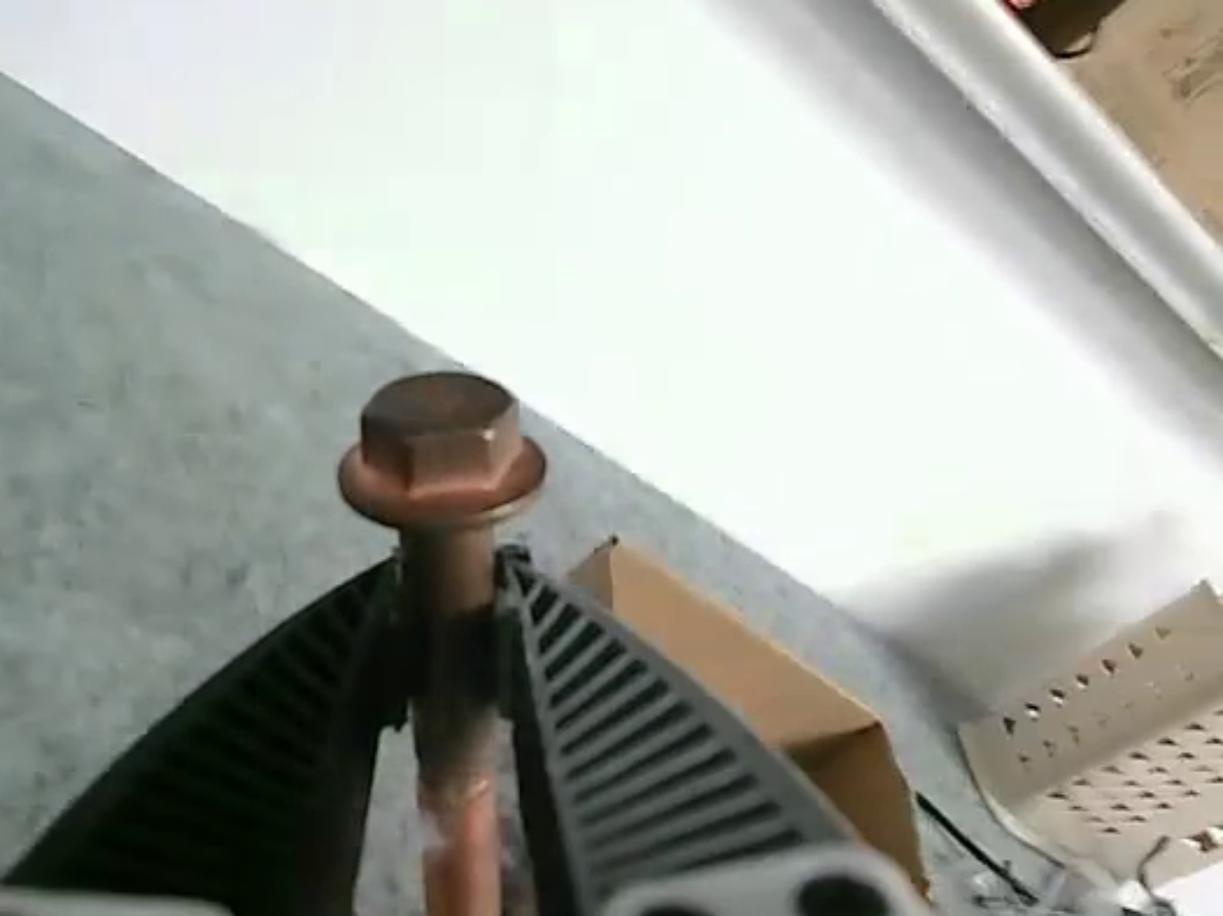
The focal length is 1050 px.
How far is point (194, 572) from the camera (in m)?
0.328
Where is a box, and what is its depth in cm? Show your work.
Location: (800, 714)
Endpoints: (606, 543), (915, 819)
Size in the image = √((915 - 606)² + (819 - 543)²) = 414 px
True size ≈ 16.7 cm
Depth = focal length × true size / size in the image = 1050 × 16.7 / 414 = 42.4 cm
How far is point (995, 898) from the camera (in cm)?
51.9
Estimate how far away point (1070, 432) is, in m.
0.541
